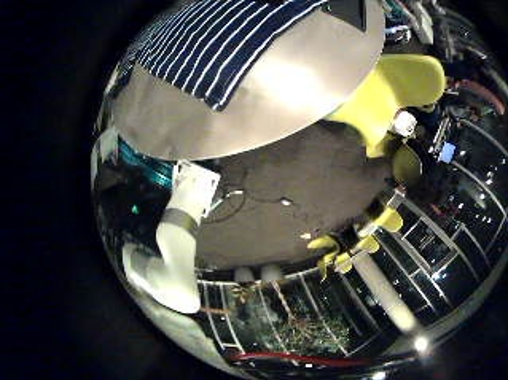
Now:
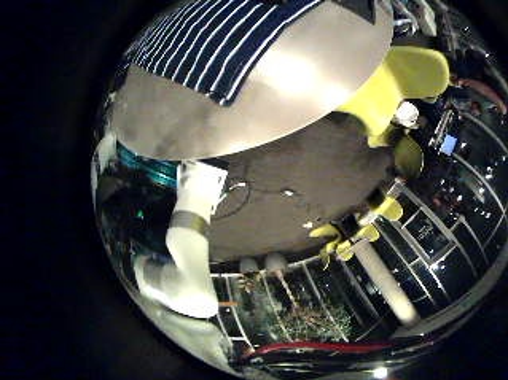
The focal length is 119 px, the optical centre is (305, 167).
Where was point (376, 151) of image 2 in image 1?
[374, 162]
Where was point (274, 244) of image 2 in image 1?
[271, 254]
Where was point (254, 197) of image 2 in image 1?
[250, 206]
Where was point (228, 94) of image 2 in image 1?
[221, 100]
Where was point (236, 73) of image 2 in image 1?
[229, 81]
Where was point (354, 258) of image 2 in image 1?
[353, 270]
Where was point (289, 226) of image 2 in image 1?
[286, 236]
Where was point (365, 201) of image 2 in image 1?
[364, 212]
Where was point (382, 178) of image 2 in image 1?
[382, 189]
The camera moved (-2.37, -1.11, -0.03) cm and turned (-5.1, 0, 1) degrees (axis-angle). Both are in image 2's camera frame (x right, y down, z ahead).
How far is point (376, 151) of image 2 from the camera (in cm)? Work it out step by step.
Same point in image 1: (374, 162)
Lens distortion: too large to triangulate
Estimated depth ≈ 169.6 cm
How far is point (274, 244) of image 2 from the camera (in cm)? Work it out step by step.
Same point in image 1: (271, 254)
Lens distortion: too large to triangulate
Estimated depth ≈ 213.4 cm
